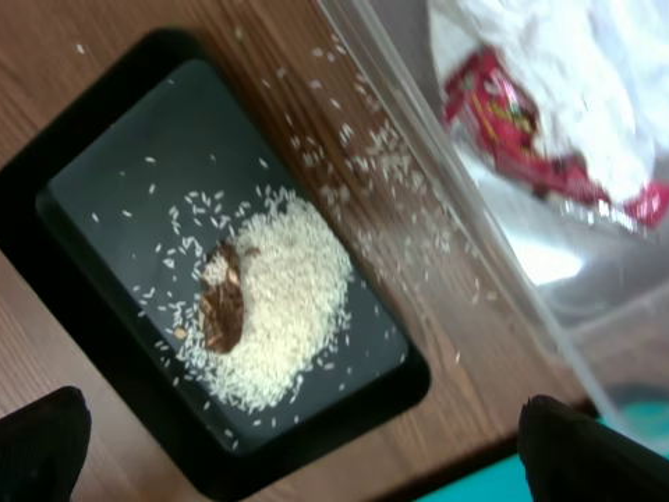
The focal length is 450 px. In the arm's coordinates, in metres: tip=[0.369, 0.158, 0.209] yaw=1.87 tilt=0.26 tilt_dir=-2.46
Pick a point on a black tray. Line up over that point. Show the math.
Black tray: at (158, 131)
Where the gripper would land: (338, 238)
Gap right in the picture ≈ -0.120 m
Gap up in the picture ≈ 0.068 m
Picture right, in the arm's axes = (cos(yaw), sin(yaw)) = (cos(1.87), sin(1.87)) = (-0.295, 0.956)
Picture up, in the arm's axes = (-sin(yaw), cos(yaw)) = (-0.956, -0.295)
Move = gap right × picture right + gap up × picture up = -0.120 × (-0.295, 0.956) + 0.068 × (-0.956, -0.295) = (-0.030, -0.135) m
Target = tip + move = (0.369, 0.158) + (-0.030, -0.135) = (0.339, 0.023) m
Distance to move = √((-0.030)² + (-0.135)²) = 0.138 m
Lined up before moving (within 0.02 m)? 0.138 ≥ 0.02, so no
